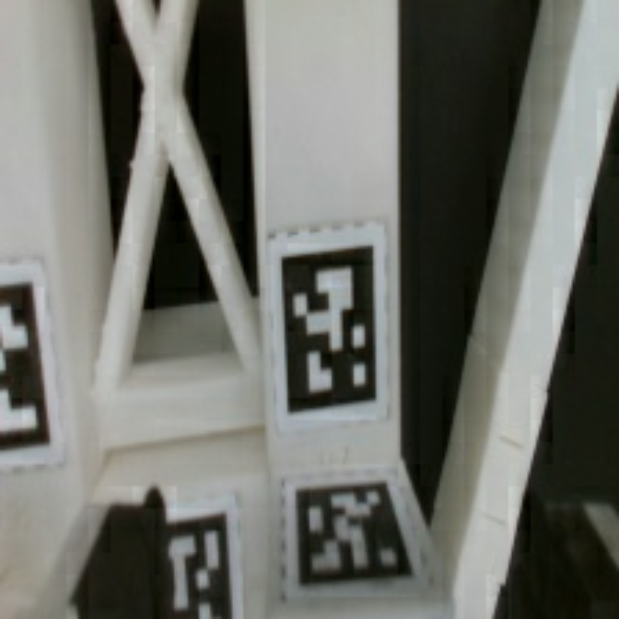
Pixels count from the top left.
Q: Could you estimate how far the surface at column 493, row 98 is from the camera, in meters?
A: 0.190 m.
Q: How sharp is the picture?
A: It is rather soft and low in resolution, with blurry fine detail.
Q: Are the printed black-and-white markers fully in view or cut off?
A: Two are fully in view, while the others are partly cut off or blocked.
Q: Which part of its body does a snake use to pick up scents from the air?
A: Its tongue
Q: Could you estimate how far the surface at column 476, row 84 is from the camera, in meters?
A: 0.188 m.
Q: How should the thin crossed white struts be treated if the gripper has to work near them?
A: Gently, without pushing or bending them
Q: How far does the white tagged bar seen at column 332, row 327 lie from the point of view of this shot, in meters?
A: 0.091 m.
